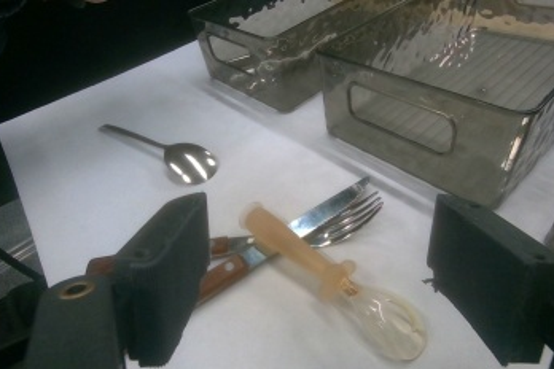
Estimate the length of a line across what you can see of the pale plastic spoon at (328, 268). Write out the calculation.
Actual size: about 12.8 cm
Edges: (257, 204), (421, 352)
Size in the image = sqrt((421 - 257)^2 + (352 - 204)^2) = 221 px
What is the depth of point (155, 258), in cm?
6.7
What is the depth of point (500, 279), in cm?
7.2
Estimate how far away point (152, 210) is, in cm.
27.7
